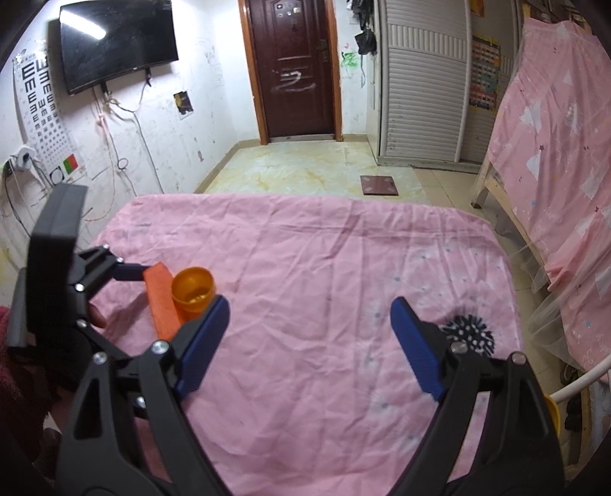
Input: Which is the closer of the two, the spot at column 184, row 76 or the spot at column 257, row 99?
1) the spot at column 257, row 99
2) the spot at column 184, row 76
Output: 2
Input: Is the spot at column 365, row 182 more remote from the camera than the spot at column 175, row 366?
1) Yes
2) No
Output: 1
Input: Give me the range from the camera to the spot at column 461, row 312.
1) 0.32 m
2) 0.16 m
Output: 2
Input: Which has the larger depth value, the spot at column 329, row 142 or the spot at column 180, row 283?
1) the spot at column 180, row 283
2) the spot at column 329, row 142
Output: 2
